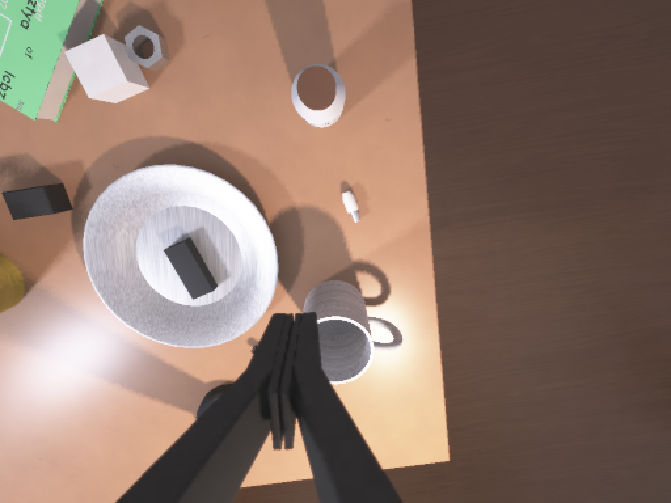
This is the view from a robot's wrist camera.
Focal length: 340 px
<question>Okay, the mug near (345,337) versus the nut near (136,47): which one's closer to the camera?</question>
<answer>Pretty sure it's the nut.</answer>
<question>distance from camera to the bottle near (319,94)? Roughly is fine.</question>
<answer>26 cm from the camera.</answer>
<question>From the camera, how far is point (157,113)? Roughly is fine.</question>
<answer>I'd say 36 cm.</answer>
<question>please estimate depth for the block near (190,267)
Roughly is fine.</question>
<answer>I'd estimate 39 cm.</answer>
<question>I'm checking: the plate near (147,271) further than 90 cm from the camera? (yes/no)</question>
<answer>no</answer>
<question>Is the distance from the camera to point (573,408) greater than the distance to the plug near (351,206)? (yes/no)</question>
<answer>yes</answer>
